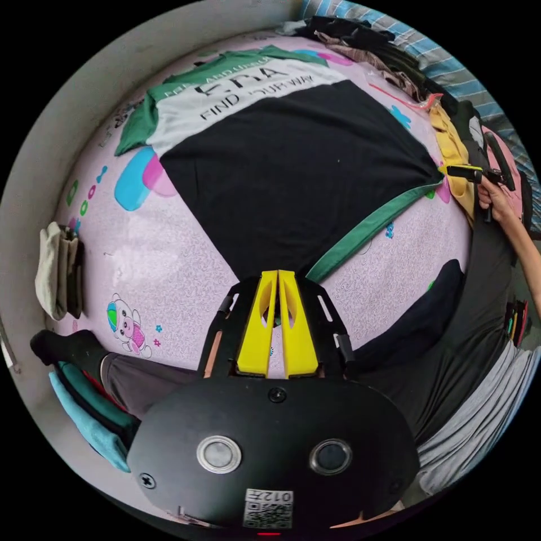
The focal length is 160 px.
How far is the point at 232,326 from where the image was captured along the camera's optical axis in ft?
0.261

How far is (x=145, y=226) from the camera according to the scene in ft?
0.853

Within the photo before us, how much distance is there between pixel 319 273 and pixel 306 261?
1.13 inches

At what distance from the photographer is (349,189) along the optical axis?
252 mm

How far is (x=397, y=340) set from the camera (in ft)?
0.832

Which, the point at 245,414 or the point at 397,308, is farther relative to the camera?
the point at 397,308

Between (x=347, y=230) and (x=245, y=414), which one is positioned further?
(x=347, y=230)

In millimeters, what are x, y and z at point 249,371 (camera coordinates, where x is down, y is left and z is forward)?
(41, 10, 61)

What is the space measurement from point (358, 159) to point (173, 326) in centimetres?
50.7

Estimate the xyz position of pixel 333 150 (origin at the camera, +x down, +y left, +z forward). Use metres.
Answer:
(-0.250, -0.122, 0.243)

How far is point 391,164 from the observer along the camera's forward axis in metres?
0.242

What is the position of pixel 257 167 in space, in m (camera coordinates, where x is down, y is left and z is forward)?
(-0.196, 0.027, 0.249)

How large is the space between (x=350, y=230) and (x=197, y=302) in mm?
310

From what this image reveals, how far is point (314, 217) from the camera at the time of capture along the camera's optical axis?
258 millimetres

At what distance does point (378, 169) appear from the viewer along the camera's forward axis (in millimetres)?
245

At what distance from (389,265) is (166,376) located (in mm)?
489

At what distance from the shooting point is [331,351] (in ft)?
0.222

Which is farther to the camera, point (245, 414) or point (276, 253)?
point (276, 253)

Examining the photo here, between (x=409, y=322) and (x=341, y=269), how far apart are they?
198 millimetres

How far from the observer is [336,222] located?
25.8 centimetres

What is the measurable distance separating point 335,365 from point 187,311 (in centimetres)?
28.9
